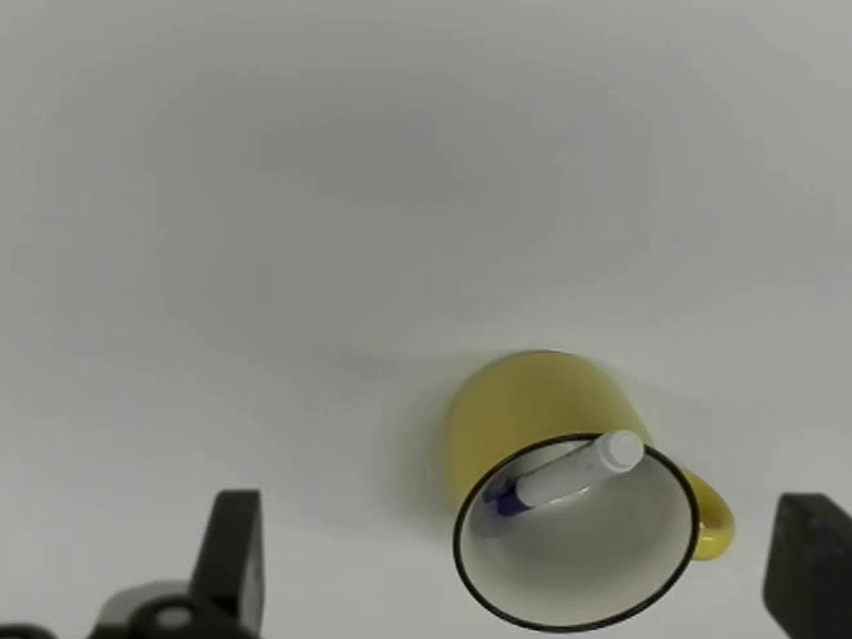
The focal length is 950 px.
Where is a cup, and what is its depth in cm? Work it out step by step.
Location: (566, 567)
Edge pixels: (456, 394), (650, 604)
Apparent span = √((650 − 456)² + (604 − 394)²) = 286 px
Real span ≈ 12.1 cm
Distance from the camera = focal length × real span / apparent span = 950 × 12.1 / 286 = 40.2 cm
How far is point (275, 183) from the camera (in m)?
0.383
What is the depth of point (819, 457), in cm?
45.4
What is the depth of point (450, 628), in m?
0.505
